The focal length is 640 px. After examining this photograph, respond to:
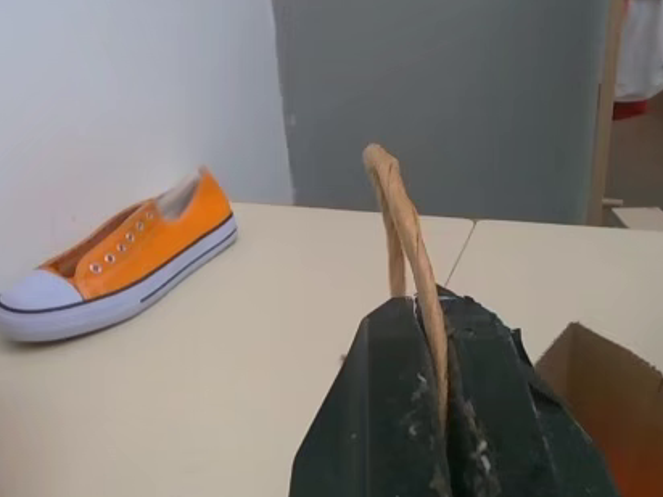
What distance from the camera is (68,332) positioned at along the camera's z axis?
50.2cm

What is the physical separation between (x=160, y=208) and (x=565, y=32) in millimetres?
638

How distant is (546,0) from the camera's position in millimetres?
885

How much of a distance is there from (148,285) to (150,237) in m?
0.051

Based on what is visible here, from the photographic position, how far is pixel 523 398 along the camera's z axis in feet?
0.211

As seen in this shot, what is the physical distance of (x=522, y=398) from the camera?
0.064 metres

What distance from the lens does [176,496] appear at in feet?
1.162

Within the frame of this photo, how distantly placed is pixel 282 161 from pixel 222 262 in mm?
382

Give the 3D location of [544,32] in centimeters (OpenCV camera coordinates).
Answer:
(30.6, -31.0, 90.1)

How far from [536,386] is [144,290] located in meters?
0.508

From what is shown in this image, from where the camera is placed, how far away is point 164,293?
1.881 ft

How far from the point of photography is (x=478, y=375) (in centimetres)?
6.7

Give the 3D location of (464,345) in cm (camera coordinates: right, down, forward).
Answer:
(1.5, 1.1, 7.1)

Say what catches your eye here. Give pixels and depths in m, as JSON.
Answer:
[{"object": "sneaker", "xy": [124, 274], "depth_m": 0.539}]

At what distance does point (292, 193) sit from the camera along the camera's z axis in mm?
1013
